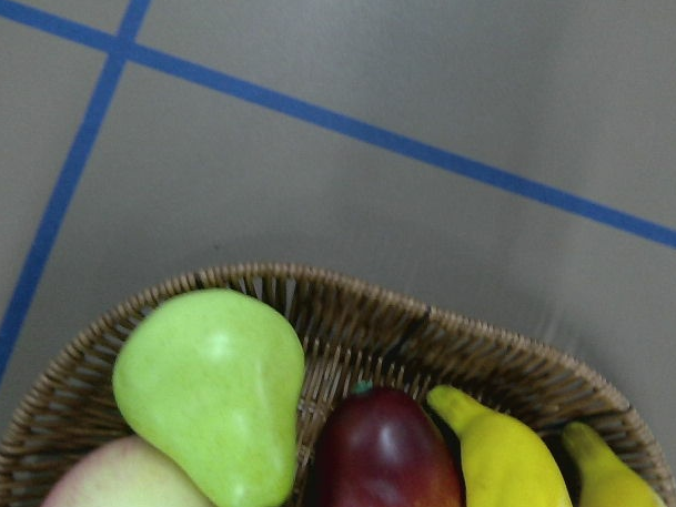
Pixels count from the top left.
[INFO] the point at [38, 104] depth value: 10.5 inches.
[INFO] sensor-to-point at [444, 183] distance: 11.4 inches.
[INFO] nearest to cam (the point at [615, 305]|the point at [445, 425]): The point at [445, 425].
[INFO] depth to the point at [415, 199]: 11.3 inches.
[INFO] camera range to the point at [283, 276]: 9.1 inches.
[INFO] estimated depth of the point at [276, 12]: 11.1 inches.
